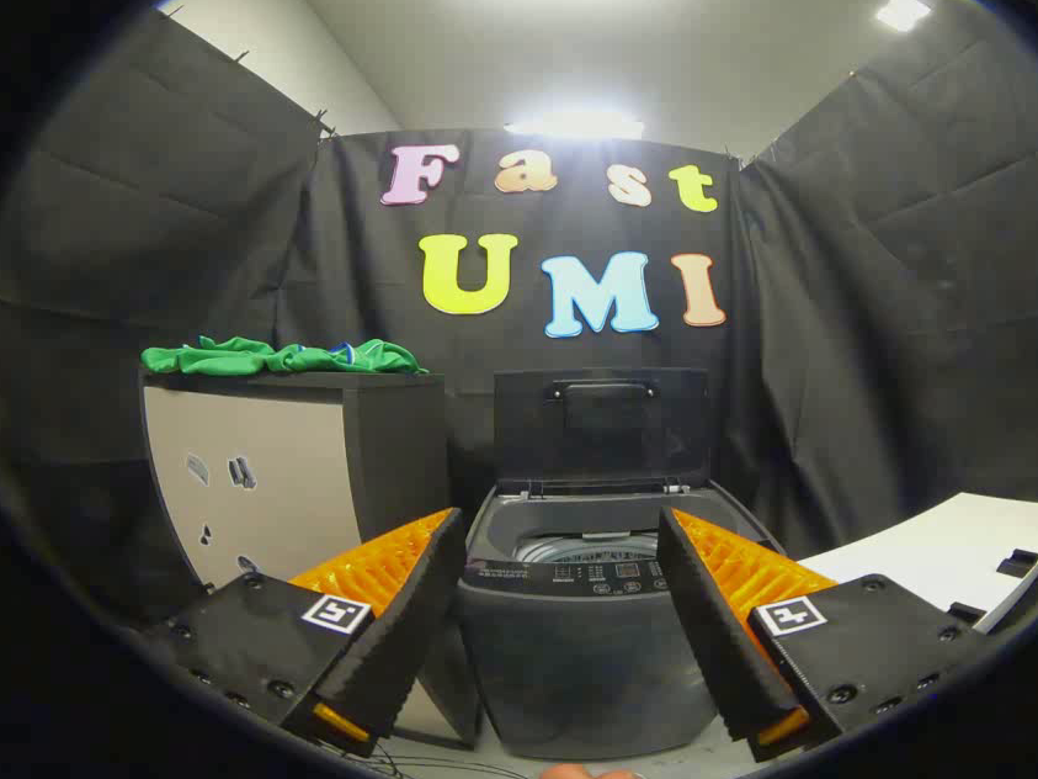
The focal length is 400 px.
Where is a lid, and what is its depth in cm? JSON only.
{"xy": [603, 429], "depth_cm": 62.9}
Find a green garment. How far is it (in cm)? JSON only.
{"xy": [297, 359], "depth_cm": 31.9}
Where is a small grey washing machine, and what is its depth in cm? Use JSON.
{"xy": [554, 626], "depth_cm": 28.5}
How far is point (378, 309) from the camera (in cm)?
112.4
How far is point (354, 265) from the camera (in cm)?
112.5
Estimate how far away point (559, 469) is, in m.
0.623
